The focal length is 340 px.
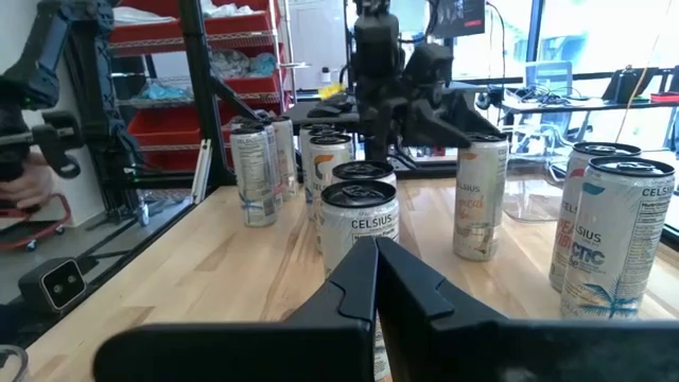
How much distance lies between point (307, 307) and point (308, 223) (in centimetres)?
51.4

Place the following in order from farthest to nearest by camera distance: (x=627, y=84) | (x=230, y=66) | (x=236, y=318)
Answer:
(x=230, y=66), (x=627, y=84), (x=236, y=318)

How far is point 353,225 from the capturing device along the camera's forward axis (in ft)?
0.72

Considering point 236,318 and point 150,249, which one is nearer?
point 236,318

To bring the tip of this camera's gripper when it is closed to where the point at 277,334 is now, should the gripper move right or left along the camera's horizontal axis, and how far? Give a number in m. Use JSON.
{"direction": "left", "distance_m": 0.018}

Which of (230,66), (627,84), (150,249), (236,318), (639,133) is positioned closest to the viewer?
(236,318)

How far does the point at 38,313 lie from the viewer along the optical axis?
1.182 feet

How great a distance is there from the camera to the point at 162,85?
3053 mm

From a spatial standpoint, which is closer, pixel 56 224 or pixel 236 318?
pixel 236 318

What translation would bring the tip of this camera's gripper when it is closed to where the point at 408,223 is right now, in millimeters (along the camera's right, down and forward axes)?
(90, 30, 448)

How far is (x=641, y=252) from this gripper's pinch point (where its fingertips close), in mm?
273

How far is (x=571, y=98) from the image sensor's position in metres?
2.53

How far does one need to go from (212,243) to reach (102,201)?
11.468ft

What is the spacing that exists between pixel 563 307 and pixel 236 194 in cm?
60.0

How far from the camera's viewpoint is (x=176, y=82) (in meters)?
3.10

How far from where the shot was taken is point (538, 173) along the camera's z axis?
0.71m

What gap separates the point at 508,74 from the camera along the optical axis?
3388 mm

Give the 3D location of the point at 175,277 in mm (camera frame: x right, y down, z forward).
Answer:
(-217, 107, 437)

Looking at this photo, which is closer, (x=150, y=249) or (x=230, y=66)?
(x=150, y=249)

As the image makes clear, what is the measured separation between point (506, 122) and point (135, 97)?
307.9 centimetres

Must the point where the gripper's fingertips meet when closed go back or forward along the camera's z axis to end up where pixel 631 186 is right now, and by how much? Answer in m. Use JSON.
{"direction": "forward", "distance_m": 0.145}

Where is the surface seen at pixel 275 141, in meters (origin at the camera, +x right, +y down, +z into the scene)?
(-0.120, -0.086, 0.581)

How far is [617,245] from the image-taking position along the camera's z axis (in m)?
0.27

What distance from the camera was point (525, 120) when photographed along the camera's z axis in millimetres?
2871

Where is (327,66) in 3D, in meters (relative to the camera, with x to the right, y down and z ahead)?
(-0.183, -1.195, 3.261)

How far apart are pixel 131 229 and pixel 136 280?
105.64 inches

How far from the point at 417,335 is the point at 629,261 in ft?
0.98
